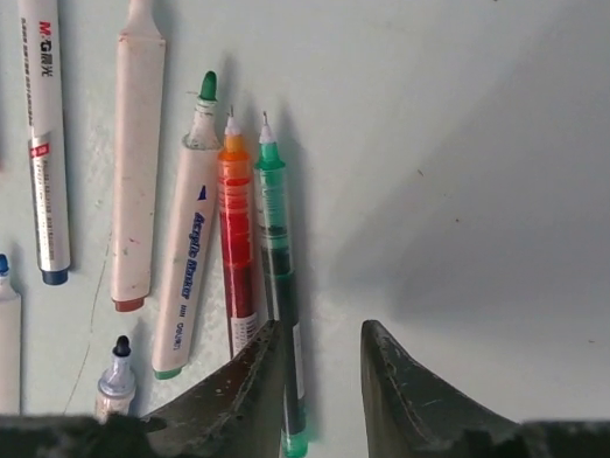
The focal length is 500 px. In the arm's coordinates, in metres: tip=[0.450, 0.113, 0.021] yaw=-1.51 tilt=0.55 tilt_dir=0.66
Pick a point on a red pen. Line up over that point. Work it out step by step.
Red pen: at (235, 194)
Where the gripper would land: (333, 309)
Offset right in the picture ~ -0.028 m
Offset up in the picture ~ 0.038 m
Picture right, in the arm's axes = (cos(yaw), sin(yaw)) = (cos(-1.51), sin(-1.51)) = (0.061, -0.998)
Picture up, in the arm's axes = (-sin(yaw), cos(yaw)) = (0.998, 0.061)
Move = offset right * picture right + offset up * picture up = -0.028 * (0.061, -0.998) + 0.038 * (0.998, 0.061) = (0.036, 0.030) m
Goal = tip + move = (0.450, 0.113) + (0.036, 0.030) = (0.486, 0.143) m
Distance to move = sqrt(0.036**2 + 0.030**2) = 0.047 m
Lined up to begin with (within 0.02 m)? 0.047 >= 0.02, so no
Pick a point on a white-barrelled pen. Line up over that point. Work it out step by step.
White-barrelled pen: at (139, 42)
Where the gripper would land: (333, 309)
Offset right in the picture ~ -0.051 m
Offset up in the picture ~ 0.078 m
Picture right, in the arm's axes = (cos(yaw), sin(yaw)) = (cos(-1.51), sin(-1.51)) = (0.061, -0.998)
Picture up, in the arm's axes = (-sin(yaw), cos(yaw)) = (0.998, 0.061)
Move = offset right * picture right + offset up * picture up = -0.051 * (0.061, -0.998) + 0.078 * (0.998, 0.061) = (0.075, 0.056) m
Goal = tip + move = (0.450, 0.113) + (0.075, 0.056) = (0.525, 0.169) m
Distance to move = sqrt(0.075**2 + 0.056**2) = 0.094 m
Lined up to begin with (within 0.02 m)? 0.094 >= 0.02, so no
